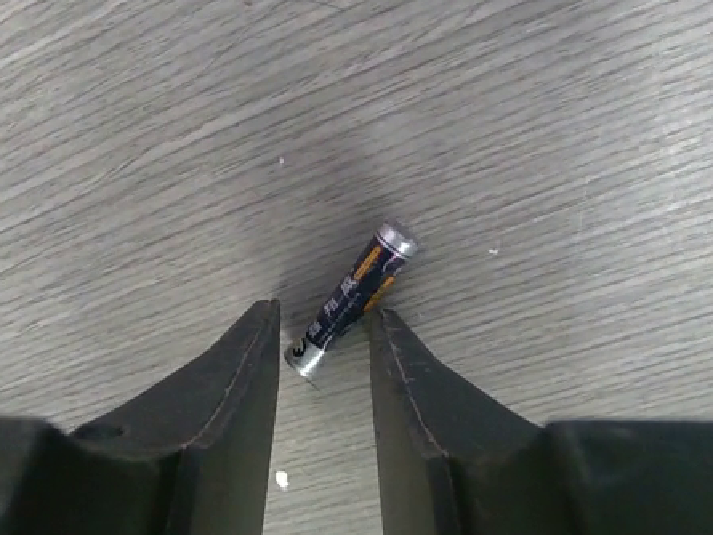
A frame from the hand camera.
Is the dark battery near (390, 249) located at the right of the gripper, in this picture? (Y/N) Y
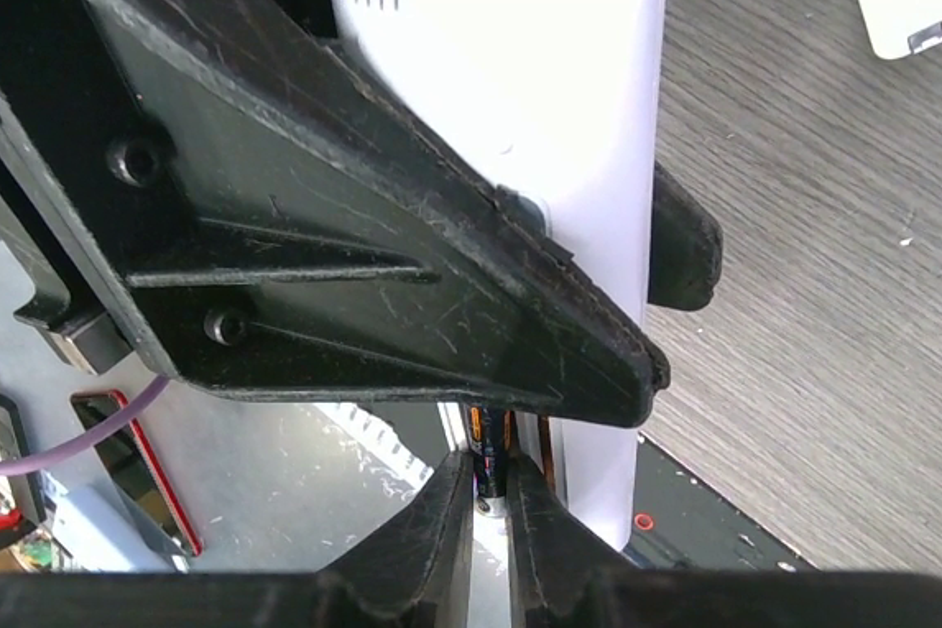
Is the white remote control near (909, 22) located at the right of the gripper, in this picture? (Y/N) Y
